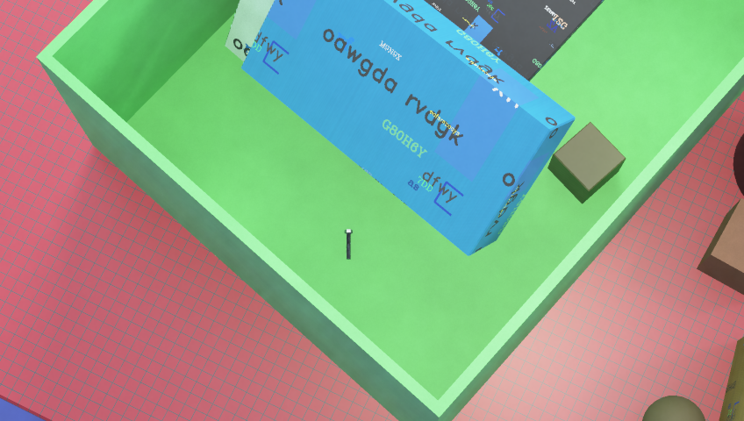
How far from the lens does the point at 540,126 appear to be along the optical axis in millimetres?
779

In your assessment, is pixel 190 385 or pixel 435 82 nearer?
pixel 435 82

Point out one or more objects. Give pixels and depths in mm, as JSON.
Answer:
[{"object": "block", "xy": [586, 162], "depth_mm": 945}]

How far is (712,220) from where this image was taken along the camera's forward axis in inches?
38.27

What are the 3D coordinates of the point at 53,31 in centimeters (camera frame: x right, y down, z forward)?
(-21.8, -12.3, 100.7)

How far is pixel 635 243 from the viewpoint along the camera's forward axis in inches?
38.13

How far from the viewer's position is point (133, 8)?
0.866 metres

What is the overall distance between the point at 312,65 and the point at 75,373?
26.6cm

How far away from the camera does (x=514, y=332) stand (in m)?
0.786

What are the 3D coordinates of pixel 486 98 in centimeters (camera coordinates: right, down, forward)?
(6.2, -6.0, 79.2)

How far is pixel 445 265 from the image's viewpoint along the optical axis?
3.157 feet

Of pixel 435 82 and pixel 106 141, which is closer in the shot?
pixel 435 82

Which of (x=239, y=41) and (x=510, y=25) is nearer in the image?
(x=510, y=25)

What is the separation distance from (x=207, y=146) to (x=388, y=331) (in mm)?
174

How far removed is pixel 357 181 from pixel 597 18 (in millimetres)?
200

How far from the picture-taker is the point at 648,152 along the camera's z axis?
3.218 feet

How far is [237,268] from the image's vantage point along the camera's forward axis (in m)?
0.930
